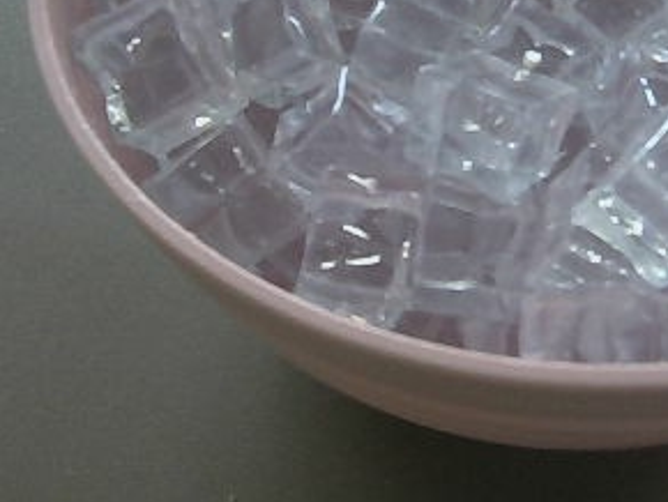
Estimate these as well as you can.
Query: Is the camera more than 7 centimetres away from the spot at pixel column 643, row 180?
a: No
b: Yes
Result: b
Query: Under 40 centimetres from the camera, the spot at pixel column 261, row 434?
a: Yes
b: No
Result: a
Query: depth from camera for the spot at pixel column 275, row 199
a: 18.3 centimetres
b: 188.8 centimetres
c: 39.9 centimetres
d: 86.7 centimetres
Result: a
